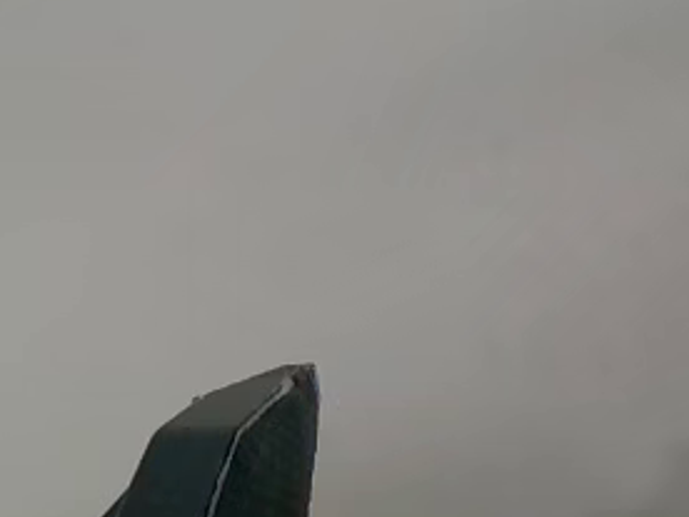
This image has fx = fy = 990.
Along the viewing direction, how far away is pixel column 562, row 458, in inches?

I'd estimate 4.2 inches.

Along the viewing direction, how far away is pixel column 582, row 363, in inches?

I'd estimate 4.6 inches.

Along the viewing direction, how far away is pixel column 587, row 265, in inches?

I'd estimate 5.0 inches.

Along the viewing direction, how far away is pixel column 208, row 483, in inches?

I'd estimate 2.8 inches.

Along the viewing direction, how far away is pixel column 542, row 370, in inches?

I'd estimate 4.6 inches.

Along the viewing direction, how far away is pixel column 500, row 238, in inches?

I'd estimate 5.4 inches.

